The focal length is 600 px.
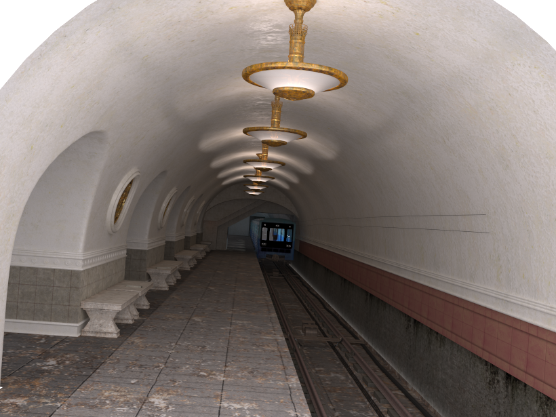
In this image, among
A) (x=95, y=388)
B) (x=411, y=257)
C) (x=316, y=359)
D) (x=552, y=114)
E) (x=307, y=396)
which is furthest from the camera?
(x=316, y=359)

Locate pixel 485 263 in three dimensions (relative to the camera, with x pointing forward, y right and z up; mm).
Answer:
(8031, 2737, -726)

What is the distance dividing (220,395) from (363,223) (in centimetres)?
997

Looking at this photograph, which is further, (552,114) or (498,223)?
(498,223)

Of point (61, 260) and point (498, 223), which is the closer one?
point (498, 223)

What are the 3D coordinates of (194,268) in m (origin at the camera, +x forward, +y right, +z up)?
(21.45, -3.01, -2.17)

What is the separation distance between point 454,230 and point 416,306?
2.56m

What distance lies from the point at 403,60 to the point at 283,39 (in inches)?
54.6

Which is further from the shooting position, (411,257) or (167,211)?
(167,211)

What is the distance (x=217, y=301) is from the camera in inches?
533

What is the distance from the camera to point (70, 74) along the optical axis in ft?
17.4

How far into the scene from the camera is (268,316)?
471 inches

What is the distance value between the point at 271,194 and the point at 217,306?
21005 millimetres

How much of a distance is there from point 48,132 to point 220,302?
8.13m

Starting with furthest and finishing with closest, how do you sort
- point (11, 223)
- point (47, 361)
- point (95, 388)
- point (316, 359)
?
point (316, 359), point (47, 361), point (95, 388), point (11, 223)

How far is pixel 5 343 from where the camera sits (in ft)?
25.9

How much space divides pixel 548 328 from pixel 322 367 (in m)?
7.13

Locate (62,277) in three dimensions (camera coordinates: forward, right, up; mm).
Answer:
(8686, -3157, -1014)

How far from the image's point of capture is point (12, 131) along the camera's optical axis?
5045mm

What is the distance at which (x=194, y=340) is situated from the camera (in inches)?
358

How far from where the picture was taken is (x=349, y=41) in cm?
675

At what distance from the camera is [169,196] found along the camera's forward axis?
1594cm

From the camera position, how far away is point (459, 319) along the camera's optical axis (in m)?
8.91
